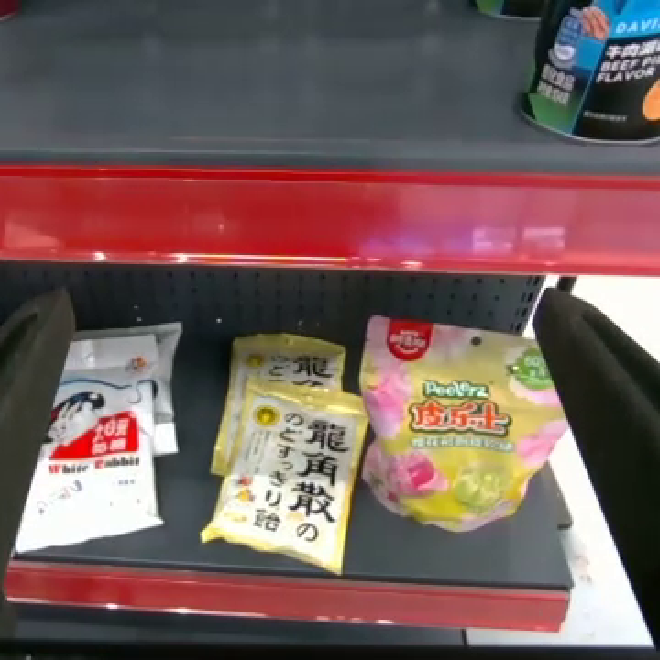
If someone looks at this photo as it is, which side, left or right, should they search for the green packet near (x=461, y=431)?
right
Would the horizontal pixel coordinate of the centre be smaller than that of the green packet near (x=461, y=431)?
yes
